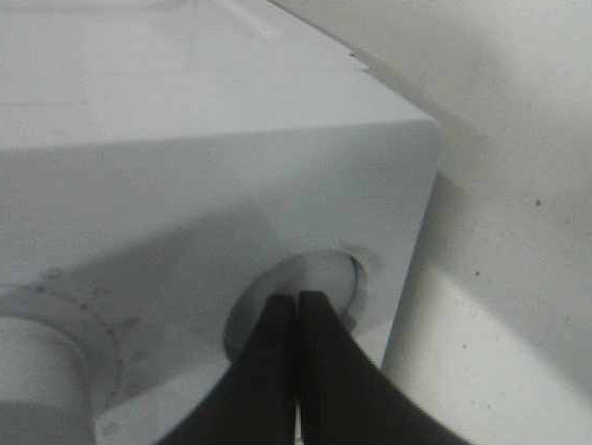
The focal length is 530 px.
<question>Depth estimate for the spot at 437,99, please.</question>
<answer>135 mm.</answer>
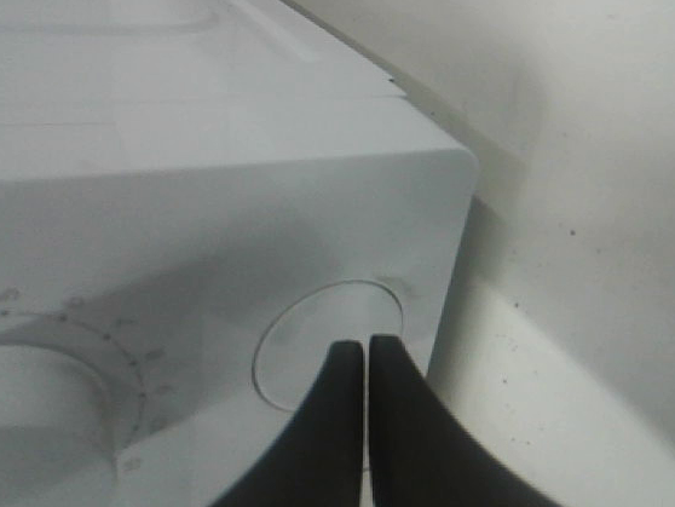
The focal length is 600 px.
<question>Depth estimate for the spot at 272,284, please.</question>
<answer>115 mm.</answer>
